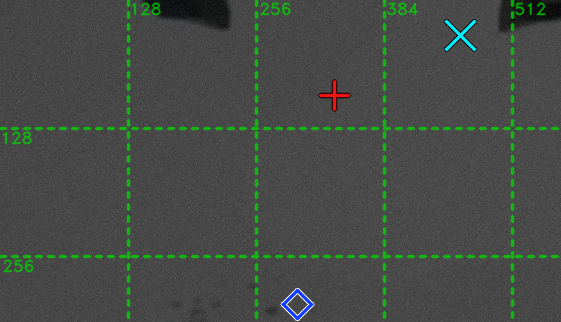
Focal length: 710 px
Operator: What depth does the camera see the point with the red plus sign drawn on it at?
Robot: 33.5cm
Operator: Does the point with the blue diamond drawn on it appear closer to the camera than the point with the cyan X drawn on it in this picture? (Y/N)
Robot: N
